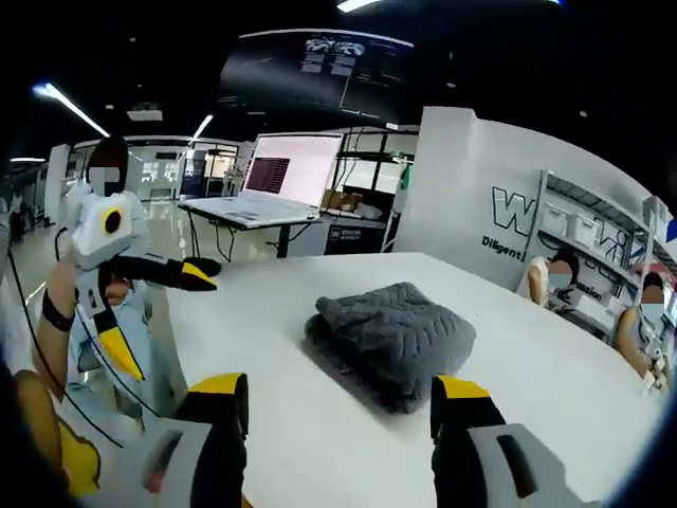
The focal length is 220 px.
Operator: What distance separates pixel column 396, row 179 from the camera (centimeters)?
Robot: About 372.3 cm.
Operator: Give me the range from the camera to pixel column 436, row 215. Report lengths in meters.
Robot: Roughly 2.700 m.
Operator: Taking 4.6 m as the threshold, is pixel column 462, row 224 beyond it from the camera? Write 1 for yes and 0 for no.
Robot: 0
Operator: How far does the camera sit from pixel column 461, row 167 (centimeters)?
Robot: About 238.2 cm from the camera.
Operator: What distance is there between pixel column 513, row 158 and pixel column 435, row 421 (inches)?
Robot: 129.4 in or so.
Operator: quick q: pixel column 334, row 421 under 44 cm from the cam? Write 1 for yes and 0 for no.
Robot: 1
